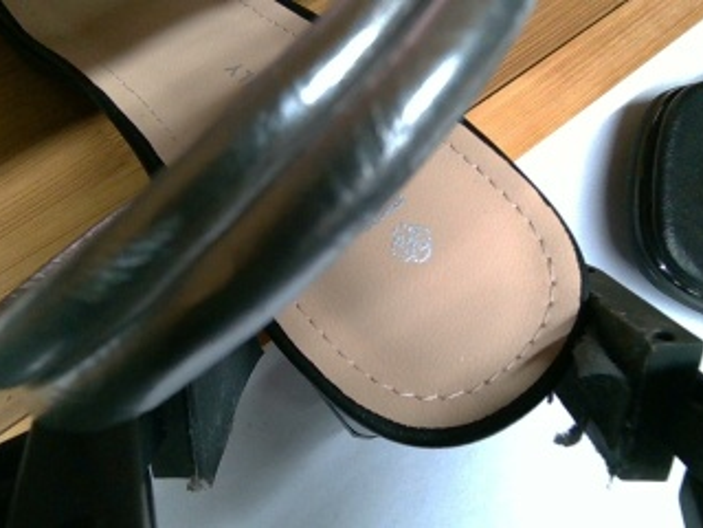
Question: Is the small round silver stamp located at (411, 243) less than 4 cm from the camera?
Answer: no

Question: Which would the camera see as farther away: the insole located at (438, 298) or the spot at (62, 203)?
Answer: spot at (62, 203)

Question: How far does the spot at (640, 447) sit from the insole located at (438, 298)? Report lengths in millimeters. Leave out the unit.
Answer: 38

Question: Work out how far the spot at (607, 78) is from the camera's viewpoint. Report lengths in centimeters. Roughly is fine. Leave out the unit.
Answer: 17

